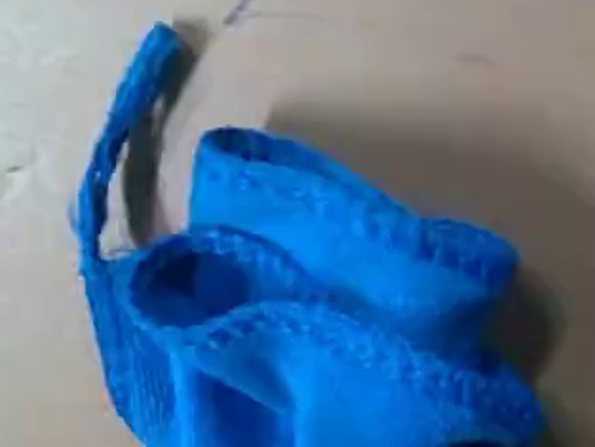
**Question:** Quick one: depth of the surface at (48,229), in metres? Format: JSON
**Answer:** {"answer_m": 0.155}

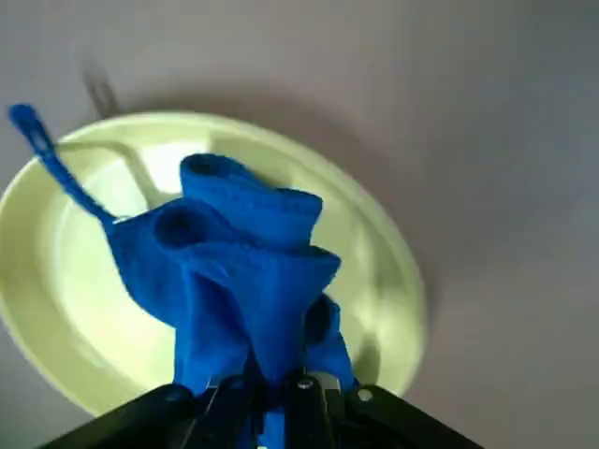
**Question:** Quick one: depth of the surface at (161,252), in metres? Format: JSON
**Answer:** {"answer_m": 0.136}

